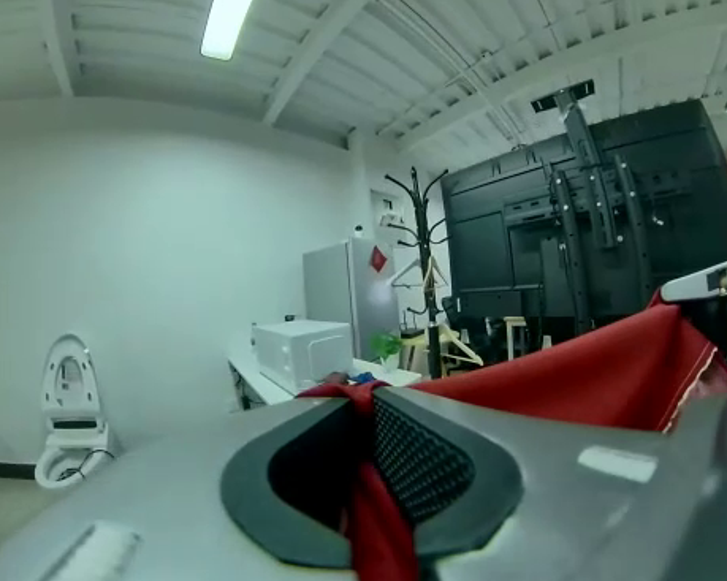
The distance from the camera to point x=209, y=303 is 1.4 m.
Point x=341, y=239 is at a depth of 2.1 m.
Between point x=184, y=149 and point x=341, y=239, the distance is 1.5 m.
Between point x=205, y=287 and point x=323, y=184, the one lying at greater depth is point x=323, y=184.
